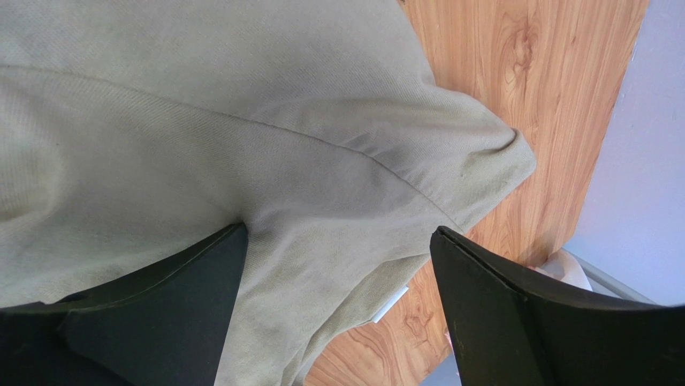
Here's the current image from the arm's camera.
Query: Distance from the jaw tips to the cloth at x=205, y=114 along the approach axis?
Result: 1.6 cm
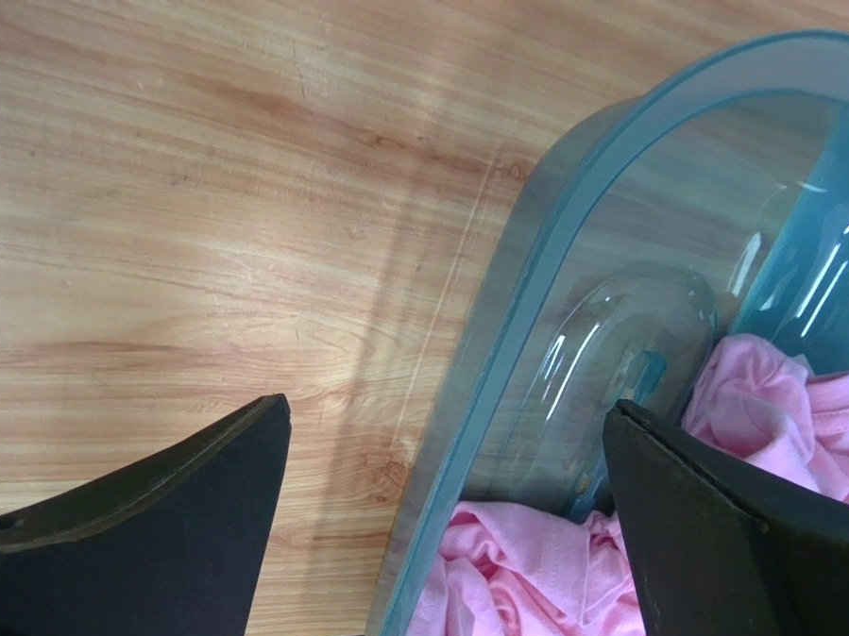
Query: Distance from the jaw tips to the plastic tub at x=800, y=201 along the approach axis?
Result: 14.8 cm
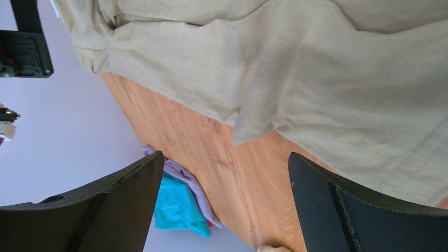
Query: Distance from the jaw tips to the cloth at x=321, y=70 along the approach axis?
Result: 4.6 cm
